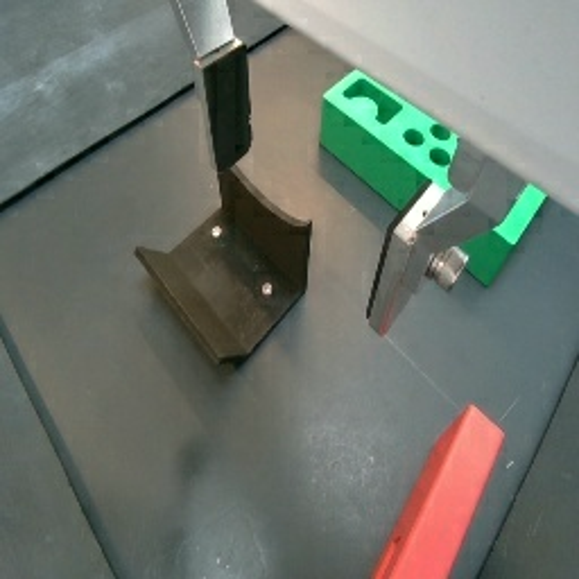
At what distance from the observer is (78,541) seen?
235mm

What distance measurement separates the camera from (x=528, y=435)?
285 millimetres

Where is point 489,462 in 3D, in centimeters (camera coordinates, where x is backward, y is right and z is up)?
(-21.5, 12.7, -8.0)

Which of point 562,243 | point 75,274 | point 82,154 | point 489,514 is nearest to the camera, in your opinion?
point 489,514

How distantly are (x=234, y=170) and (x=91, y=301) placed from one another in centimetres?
16.7

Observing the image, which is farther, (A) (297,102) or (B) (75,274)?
(A) (297,102)

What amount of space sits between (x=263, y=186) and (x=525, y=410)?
30.3 cm

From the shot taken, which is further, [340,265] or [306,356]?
[340,265]

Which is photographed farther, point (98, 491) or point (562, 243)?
point (562, 243)

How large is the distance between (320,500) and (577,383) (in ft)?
0.756

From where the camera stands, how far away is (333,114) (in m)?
0.400

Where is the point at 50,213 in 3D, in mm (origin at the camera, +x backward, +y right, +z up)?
(-386, -256, 63)

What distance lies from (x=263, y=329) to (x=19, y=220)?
0.954 feet

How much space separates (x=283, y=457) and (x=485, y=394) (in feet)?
0.582

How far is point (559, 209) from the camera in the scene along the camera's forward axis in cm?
39.7

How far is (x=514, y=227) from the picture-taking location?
1.039ft

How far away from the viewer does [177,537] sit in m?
0.252

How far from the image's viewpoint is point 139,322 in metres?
0.329

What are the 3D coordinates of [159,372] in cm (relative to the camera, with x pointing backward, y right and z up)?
(-30.8, -10.8, -5.4)

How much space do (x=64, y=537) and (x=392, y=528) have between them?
0.744 feet

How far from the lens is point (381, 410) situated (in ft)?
0.966

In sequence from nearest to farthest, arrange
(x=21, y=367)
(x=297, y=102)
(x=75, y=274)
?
1. (x=21, y=367)
2. (x=75, y=274)
3. (x=297, y=102)

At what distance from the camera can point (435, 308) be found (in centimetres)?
33.8
